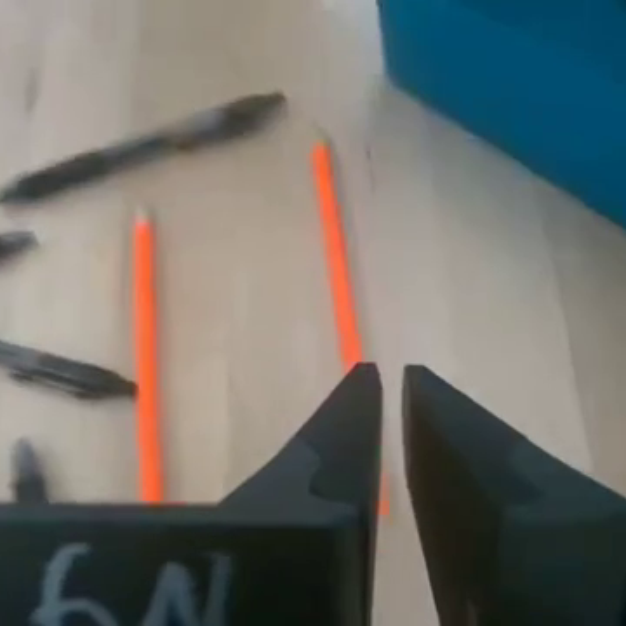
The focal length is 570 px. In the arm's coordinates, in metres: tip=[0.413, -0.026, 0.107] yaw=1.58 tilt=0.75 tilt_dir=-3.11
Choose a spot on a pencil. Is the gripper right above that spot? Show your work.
Pencil: pixel (143, 226)
Going straight down, the gripper lands at: (366, 474)
Gap right in the image ~ -0.097 m
Gap up in the image ~ 0.105 m
Image right, in the arm's axes = (cos(yaw), sin(yaw)) = (cos(1.58), sin(1.58)) = (-0.009, 1.000)
Image up, in the arm's axes = (-sin(yaw), cos(yaw)) = (-1.000, -0.009)
Move = gap right * image right + gap up * image up = -0.097 * (-0.009, 1.000) + 0.105 * (-1.000, -0.009) = (-0.104, -0.098) m
Target = tip + move = (0.413, -0.026) + (-0.104, -0.098) = (0.309, -0.124) m
Length of the move = sqrt((-0.104)**2 + (-0.098)**2) = 0.143 m
Lined up (within 0.02 m)? 0.143 >= 0.02, so no
